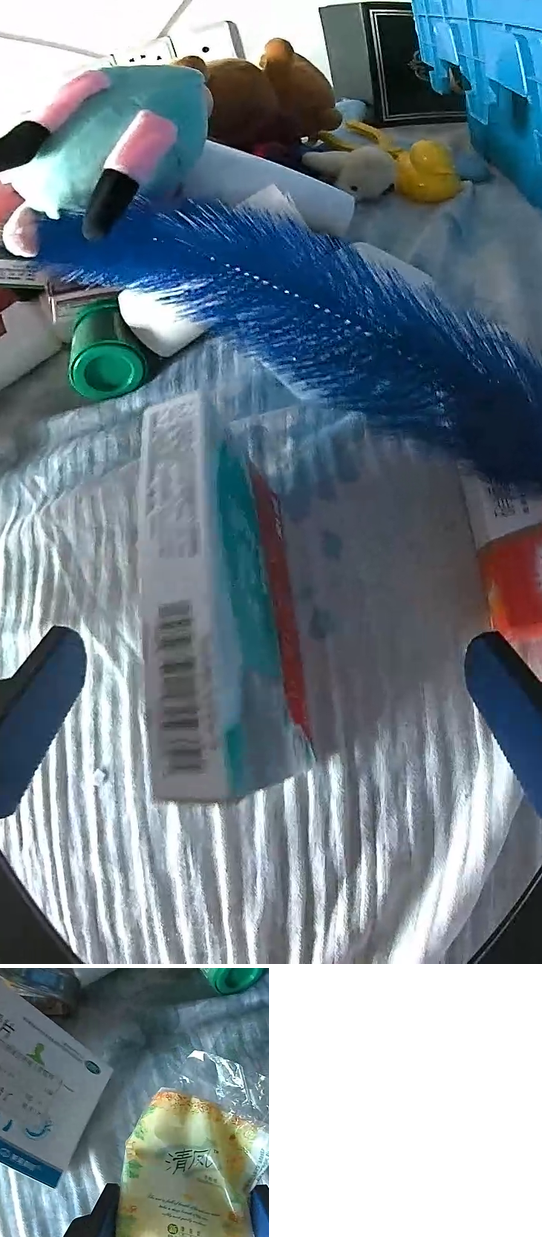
Along the camera's viewing axis, the crinkly plastic tissue packet @ (188, 1184) is 3.7 inches out.
The picture puts the point at (103, 1155) at a depth of 8.3 inches.
From the viewpoint of this photo, the point at (131, 1074) is 9.2 inches away.
From the camera's viewpoint, the closer of the point at (134, 1055) and the point at (211, 1162) is the point at (211, 1162).
In camera coordinates, the point at (172, 1136) has a depth of 3.9 inches.
The point at (213, 1166) lies at roughly 3.7 inches from the camera.
